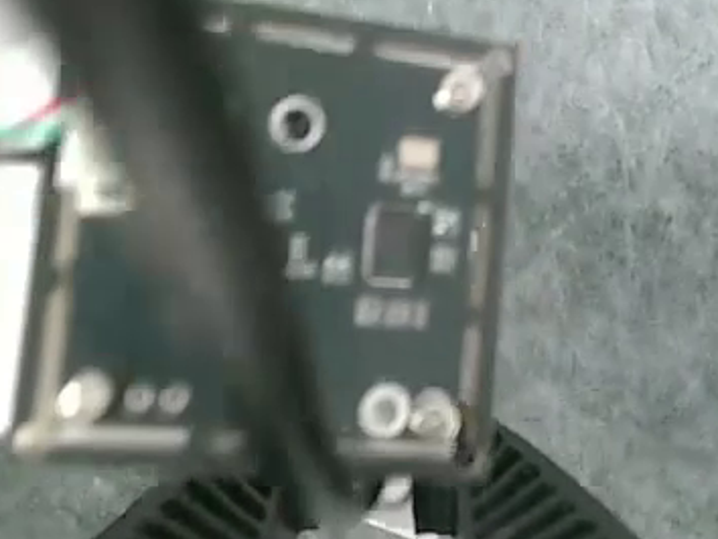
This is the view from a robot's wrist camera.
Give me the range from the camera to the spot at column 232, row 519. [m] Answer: 0.099
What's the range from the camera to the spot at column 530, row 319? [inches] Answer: 8.3
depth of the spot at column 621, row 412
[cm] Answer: 20.9
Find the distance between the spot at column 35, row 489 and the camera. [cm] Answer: 21.9
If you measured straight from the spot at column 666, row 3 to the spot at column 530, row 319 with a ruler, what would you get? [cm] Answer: 8.2
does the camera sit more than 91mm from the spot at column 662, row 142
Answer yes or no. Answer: yes
